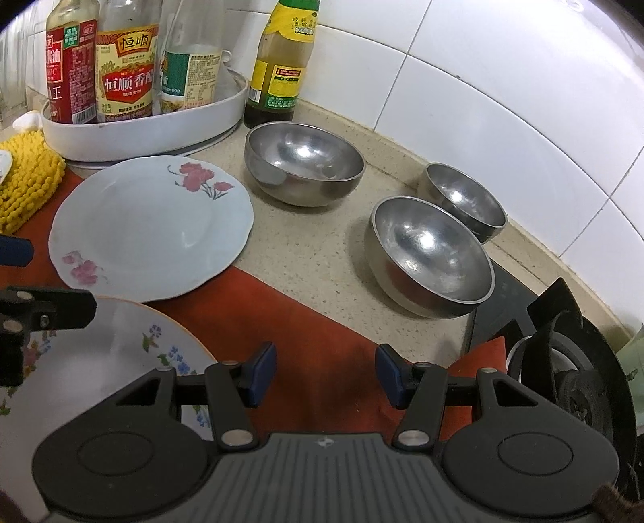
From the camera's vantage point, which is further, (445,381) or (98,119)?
(98,119)

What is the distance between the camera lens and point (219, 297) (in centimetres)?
19.0

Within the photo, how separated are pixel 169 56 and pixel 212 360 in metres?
0.278

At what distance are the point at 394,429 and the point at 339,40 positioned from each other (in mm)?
440

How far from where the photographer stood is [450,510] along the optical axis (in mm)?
35

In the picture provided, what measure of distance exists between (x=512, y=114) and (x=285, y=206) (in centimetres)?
29.7

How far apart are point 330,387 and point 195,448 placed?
131 mm

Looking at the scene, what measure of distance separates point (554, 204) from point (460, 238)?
198mm

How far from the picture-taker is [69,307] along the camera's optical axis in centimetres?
9.3

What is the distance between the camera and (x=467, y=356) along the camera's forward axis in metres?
0.182

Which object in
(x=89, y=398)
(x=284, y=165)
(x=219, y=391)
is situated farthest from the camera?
(x=284, y=165)

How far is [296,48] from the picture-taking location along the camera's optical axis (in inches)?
11.12

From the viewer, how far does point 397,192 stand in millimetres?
367

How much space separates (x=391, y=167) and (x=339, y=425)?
335 millimetres

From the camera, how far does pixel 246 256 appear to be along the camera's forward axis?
228 mm

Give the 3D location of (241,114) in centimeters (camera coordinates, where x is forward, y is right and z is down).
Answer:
(34.0, -10.9, -21.6)

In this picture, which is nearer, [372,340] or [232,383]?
[232,383]

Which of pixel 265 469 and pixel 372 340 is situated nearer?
pixel 265 469

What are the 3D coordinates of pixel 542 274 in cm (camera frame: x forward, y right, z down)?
(35.6, 31.9, -0.6)

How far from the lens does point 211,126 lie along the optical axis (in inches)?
11.36

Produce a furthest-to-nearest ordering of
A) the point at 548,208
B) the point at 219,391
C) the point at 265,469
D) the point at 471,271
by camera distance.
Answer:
the point at 548,208, the point at 471,271, the point at 219,391, the point at 265,469

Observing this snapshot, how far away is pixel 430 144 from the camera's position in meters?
0.354

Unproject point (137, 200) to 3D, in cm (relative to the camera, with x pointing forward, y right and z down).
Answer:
(22.0, -16.3, -6.9)
